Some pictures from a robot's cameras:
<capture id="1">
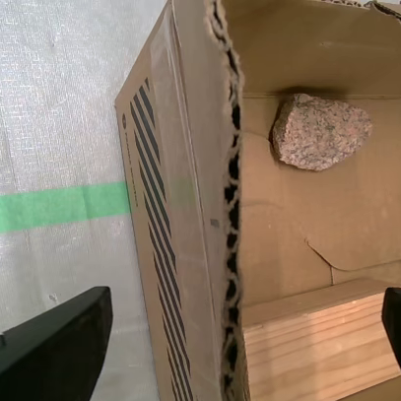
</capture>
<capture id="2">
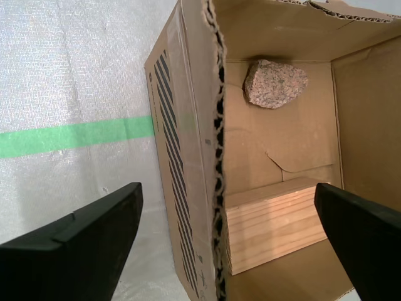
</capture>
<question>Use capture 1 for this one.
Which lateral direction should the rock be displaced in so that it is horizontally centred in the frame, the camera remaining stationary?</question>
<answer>left</answer>
